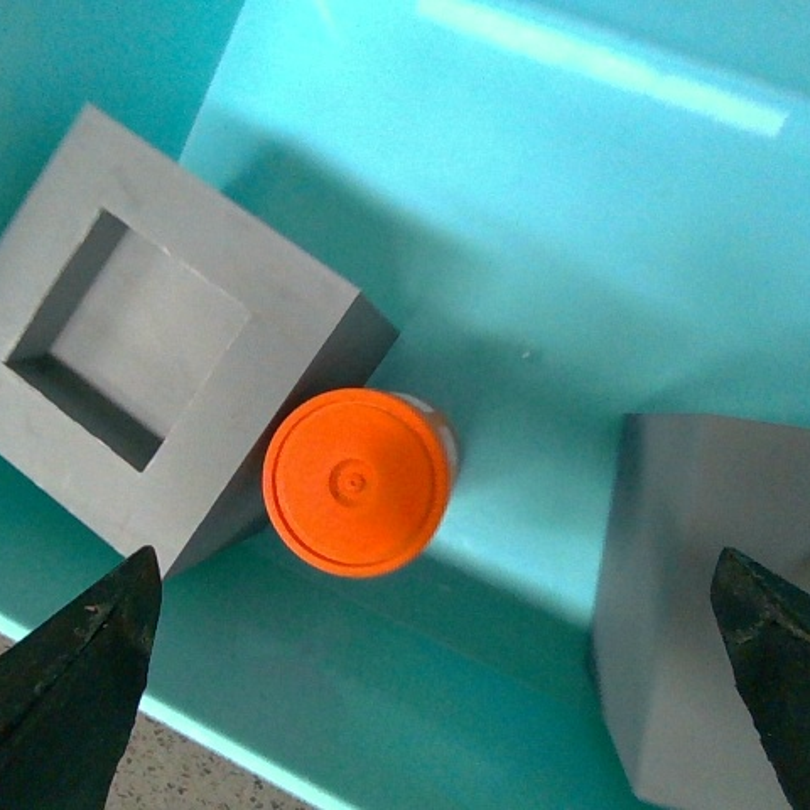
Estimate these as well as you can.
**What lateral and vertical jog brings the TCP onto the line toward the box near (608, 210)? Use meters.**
The planar move that aligns the end effector with the box near (608, 210) is 0.074 metres right and 0.015 metres up.

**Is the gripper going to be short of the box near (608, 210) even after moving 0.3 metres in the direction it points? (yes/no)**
No

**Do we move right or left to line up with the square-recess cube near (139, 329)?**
With respect to the fingers, the square-recess cube near (139, 329) is located on the left.

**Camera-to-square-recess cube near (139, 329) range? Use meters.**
The square-recess cube near (139, 329) lies at roughly 0.189 metres from the camera.

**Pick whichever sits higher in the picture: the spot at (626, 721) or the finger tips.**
The finger tips are higher in the picture.

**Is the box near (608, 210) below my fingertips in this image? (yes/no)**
No.

